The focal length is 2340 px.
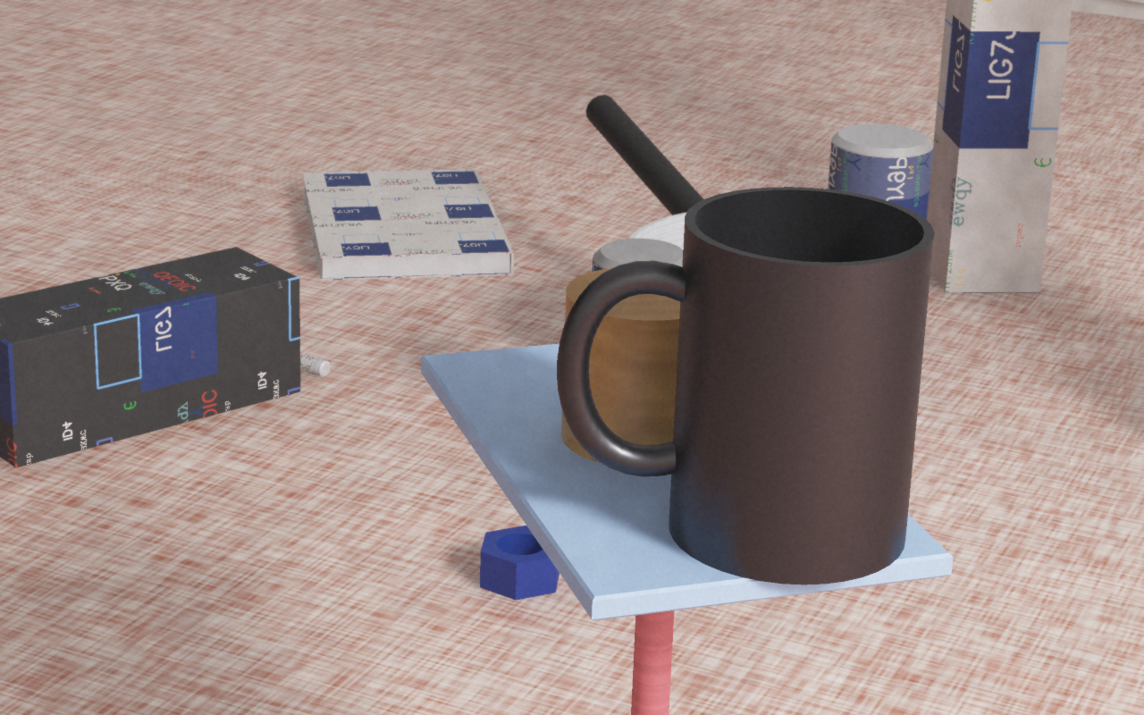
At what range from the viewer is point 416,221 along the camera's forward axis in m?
1.661

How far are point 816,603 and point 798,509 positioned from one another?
1.618ft

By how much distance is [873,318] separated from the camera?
26.37 inches

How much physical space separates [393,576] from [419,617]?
45 mm

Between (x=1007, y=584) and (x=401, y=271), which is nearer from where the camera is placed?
(x=1007, y=584)

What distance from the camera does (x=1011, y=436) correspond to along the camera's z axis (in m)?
1.377

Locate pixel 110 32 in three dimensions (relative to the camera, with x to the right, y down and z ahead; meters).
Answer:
(-0.436, -0.307, 2.209)

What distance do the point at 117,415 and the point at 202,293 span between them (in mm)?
85

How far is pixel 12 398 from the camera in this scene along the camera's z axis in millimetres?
1275

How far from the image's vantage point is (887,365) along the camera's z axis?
0.679 meters

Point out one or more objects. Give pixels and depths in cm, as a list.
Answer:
- book (404, 225): 165.1 cm
- mug (778, 381): 67.4 cm

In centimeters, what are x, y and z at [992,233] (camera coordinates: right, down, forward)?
(28.6, -8.4, 159.2)

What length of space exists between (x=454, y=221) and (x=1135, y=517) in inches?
22.84

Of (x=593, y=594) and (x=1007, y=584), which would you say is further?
(x=1007, y=584)

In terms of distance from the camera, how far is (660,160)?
1505mm

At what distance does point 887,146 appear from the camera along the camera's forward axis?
1501 mm

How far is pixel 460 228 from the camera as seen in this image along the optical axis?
5.412ft

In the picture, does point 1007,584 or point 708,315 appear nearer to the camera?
point 708,315
